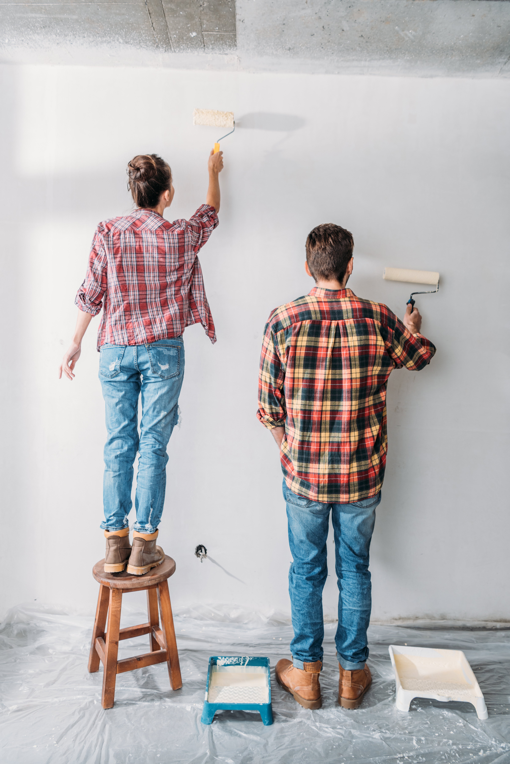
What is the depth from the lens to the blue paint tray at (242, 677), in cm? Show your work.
Opposite edges: (205, 690), (270, 690)
True span parallel to the image plane ≈ 21.7 cm
Span in the image = 270 - 205 = 65 px
Focal length ≈ 470 px
Distance = focal length × true span / span in the image = 470 × 21.7 / 65 = 156.9 cm
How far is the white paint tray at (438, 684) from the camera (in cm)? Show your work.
Opposite edges: (389, 646), (487, 717)
True span parallel to the image plane ≈ 43.2 cm
Span in the image = √((487 - 389)² + (717 - 646)²) = 121 px
Distance = focal length × true span / span in the image = 470 × 43.2 / 121 = 167.8 cm
